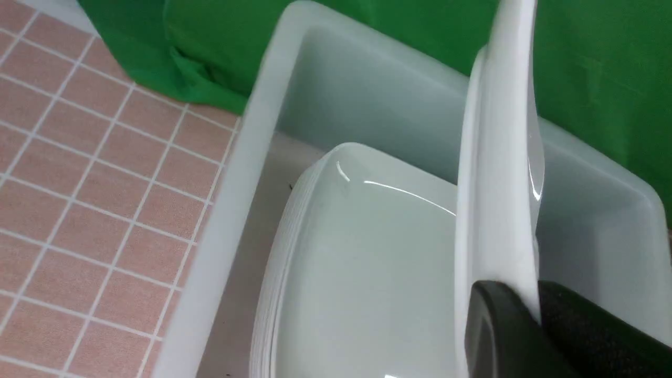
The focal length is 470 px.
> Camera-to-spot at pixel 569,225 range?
Roughly 47.9 centimetres.
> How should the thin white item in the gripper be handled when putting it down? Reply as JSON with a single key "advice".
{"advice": "Keep a steady grip on its edge, lower it slowly, tilt it flat and let go only once it is supported."}
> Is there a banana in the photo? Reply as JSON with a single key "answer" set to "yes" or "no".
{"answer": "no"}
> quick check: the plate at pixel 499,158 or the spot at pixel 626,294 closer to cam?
The plate at pixel 499,158.
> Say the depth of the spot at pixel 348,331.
34.3 centimetres or so.
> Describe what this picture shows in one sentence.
A dark gripper holds a thin white plate-like item upright over a grey bin containing a stack of similar white items, with green material and pinkish tiles around the bin.
